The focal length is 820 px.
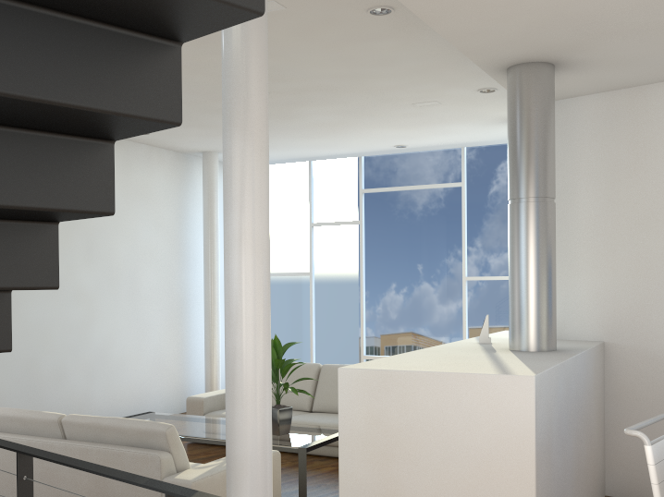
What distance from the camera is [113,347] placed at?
6611mm

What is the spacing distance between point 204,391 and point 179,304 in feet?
3.06

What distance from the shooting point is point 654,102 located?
4406 millimetres

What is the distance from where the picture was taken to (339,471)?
3150 millimetres

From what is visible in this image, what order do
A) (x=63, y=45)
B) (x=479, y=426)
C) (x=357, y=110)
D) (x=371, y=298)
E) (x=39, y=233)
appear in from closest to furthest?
(x=63, y=45), (x=39, y=233), (x=479, y=426), (x=357, y=110), (x=371, y=298)

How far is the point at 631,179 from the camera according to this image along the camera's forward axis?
447 cm

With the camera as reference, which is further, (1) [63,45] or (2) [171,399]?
(2) [171,399]

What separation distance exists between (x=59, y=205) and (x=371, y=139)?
5.46 m

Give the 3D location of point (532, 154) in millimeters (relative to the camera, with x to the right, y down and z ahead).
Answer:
(934, -436, 3918)

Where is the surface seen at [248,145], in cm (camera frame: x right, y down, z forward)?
(-26, -32, 257)

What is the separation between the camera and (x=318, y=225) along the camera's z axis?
321 inches

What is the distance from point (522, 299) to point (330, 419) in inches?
84.0

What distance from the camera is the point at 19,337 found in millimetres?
5714

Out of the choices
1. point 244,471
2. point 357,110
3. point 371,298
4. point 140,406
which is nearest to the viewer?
point 244,471

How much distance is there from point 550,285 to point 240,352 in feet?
6.24

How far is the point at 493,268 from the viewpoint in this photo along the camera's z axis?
24.4ft

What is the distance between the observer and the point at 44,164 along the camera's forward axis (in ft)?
5.59

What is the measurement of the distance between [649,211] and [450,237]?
3.26 m

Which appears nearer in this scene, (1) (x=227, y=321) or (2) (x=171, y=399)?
(1) (x=227, y=321)

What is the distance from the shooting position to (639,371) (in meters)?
4.40

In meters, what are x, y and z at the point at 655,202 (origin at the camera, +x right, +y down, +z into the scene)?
(1.68, -0.23, 4.38)

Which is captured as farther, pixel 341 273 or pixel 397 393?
pixel 341 273

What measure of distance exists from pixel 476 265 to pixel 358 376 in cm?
454
